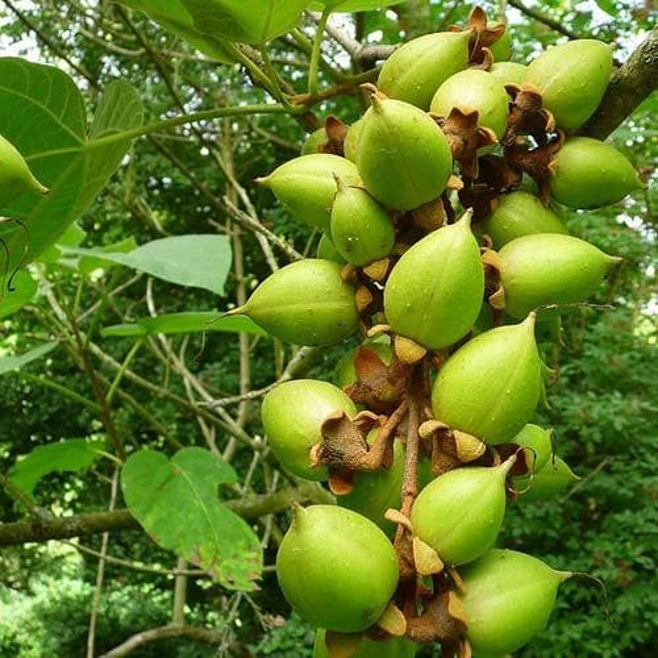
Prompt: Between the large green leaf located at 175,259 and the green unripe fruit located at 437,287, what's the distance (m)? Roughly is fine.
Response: 0.40 meters.

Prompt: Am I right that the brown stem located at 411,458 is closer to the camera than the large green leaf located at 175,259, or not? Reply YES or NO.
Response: YES.

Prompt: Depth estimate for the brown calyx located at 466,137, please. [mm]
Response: 457 millimeters.

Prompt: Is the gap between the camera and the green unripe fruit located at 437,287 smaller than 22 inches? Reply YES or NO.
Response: YES.

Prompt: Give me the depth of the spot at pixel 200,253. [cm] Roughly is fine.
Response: 81 centimeters.

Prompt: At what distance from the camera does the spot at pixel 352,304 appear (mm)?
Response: 460 millimeters.

